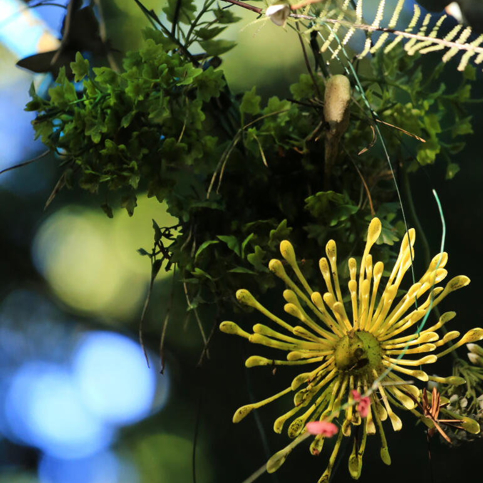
What is the longest dimension of the seed pod at pixel (337, 104)? -> approx. 2.4 centimetres
what depth is the seed pod at pixel (337, 104) at -> approx. 38.6 centimetres
Which is the far one, the green foliage cluster or the cream colored fern frond at pixel (420, 37)? -> the green foliage cluster
Check whether the yellow spider chrysanthemum flower measures more than 4.3 centimetres from side to side. True or false? -> true
Estimate the true distance between the yellow spider chrysanthemum flower at pixel (353, 345) and the seed pod at pixel (337, 104). -> approx. 9.5 centimetres
What's the depth of the yellow spider chrysanthemum flower in this frame? -> approx. 36.7 centimetres
